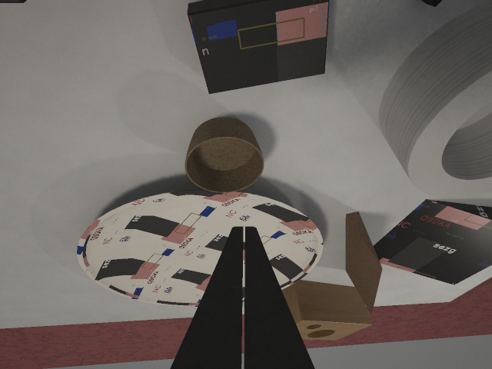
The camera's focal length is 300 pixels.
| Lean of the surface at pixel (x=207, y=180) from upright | 8° |
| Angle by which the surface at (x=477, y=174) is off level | 90° |
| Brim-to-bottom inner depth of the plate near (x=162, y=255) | 0.018 m |
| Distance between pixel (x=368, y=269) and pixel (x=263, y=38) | 0.251 m |
